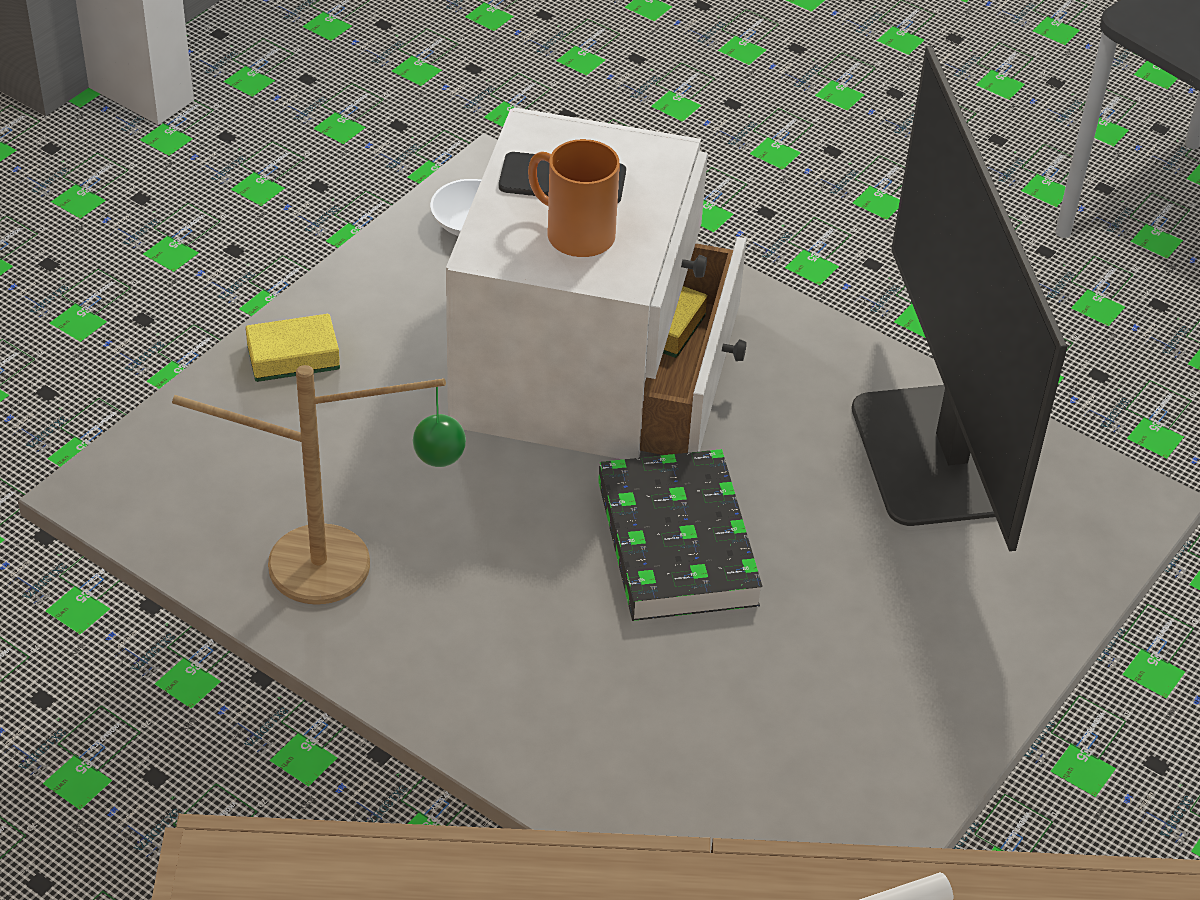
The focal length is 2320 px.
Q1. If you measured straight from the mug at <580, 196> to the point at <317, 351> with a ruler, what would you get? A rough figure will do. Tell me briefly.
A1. Close to 0.4 m.

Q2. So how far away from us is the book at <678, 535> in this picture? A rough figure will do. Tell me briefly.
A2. Its depth is about 2.7 m.

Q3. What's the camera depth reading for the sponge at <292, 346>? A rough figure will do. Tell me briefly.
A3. That's 2.9 m.

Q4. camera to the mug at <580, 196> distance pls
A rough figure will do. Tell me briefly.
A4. 2.6 m or so.

